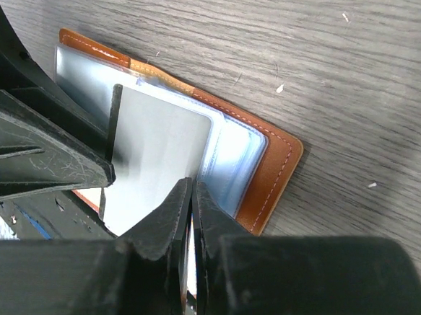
What's the z-distance of the holder @ column 277, row 158 from the camera? Use a full sentence.
The camera is separated from the holder @ column 277, row 158 by 12.9 cm.
If I'm looking through this camera, how far away is the surface at column 401, row 36? Use a full sentence.
Relative to the camera, the surface at column 401, row 36 sits at a depth of 9.9 cm.
What is the distance between the camera and the surface at column 93, row 140? Use a full sentence.
The z-distance from the camera to the surface at column 93, row 140 is 16.8 cm.
